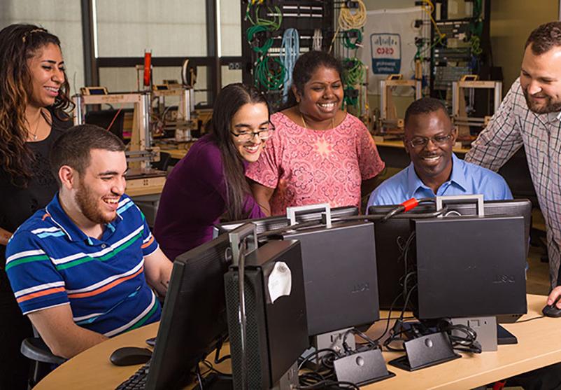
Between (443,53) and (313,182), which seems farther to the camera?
(443,53)

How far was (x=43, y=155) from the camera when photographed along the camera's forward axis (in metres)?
2.64

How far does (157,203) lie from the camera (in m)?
4.73

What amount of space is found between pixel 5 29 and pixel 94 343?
123 centimetres

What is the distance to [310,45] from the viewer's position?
5.22m

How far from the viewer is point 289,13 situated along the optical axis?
16.6ft

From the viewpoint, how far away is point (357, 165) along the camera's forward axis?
3.09 metres

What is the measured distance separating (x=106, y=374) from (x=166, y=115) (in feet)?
15.3

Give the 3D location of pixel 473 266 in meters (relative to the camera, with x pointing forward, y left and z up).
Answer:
(1.93, -0.49, -0.18)

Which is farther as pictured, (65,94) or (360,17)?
(360,17)

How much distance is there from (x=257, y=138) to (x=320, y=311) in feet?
3.15

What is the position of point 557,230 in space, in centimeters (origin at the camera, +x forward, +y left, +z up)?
(277, -100, -13)

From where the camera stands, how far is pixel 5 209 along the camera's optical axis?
257cm

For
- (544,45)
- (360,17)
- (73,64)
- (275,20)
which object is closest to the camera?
(544,45)

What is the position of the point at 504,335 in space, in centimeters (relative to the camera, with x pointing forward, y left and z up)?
(207, -61, -38)

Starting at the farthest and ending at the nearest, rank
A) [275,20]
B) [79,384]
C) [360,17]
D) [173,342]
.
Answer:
[360,17]
[275,20]
[79,384]
[173,342]

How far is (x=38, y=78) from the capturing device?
266 centimetres

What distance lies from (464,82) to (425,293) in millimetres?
4099

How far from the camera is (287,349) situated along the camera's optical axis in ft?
5.05

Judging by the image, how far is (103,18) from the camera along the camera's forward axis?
8.19m

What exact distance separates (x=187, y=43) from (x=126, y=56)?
799mm

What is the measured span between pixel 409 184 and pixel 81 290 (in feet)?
3.88

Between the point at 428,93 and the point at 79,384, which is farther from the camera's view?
the point at 428,93
